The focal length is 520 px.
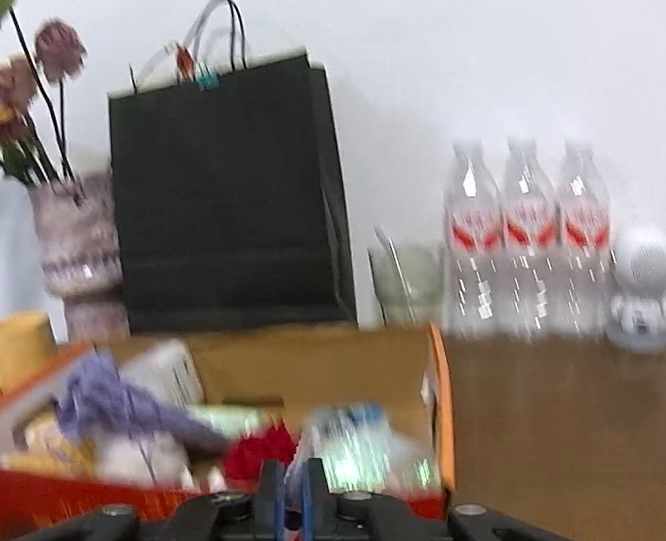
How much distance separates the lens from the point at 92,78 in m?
0.657

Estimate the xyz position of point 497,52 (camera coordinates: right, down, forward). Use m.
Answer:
(0.191, -0.256, 0.548)

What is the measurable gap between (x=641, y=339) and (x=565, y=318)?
9.6 centimetres

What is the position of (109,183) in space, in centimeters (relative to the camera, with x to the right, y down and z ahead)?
(-27.5, -11.5, 60.7)

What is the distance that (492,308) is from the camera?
57.6cm

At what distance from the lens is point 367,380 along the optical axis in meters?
0.438

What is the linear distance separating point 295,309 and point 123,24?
471 millimetres

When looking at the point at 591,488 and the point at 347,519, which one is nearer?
the point at 347,519

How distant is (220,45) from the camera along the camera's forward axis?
613 mm

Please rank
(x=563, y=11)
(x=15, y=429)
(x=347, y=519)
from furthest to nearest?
(x=563, y=11) → (x=15, y=429) → (x=347, y=519)

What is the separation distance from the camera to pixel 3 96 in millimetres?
465

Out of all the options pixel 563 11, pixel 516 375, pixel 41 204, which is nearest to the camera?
pixel 516 375

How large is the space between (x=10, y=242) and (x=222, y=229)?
46.7 cm

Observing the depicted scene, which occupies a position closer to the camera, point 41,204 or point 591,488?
point 591,488

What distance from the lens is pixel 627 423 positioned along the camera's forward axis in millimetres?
365

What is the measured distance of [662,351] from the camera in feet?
1.621

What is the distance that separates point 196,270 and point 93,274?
146 mm

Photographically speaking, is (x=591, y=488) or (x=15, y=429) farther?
(x=15, y=429)

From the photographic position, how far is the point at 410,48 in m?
0.569

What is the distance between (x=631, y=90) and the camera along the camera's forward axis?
1.706 ft

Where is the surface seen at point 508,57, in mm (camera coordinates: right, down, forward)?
(203, -251, 546)

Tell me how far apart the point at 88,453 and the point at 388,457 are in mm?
199

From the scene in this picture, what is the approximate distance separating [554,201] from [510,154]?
0.073 meters
